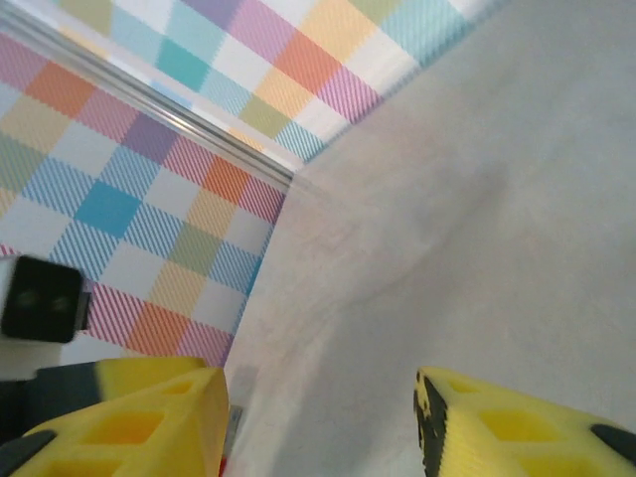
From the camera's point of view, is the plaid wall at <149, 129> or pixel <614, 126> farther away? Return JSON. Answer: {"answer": "plaid wall at <149, 129>"}
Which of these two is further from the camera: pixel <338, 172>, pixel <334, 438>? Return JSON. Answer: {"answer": "pixel <338, 172>"}
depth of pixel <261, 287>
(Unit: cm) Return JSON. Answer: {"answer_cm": 70.0}
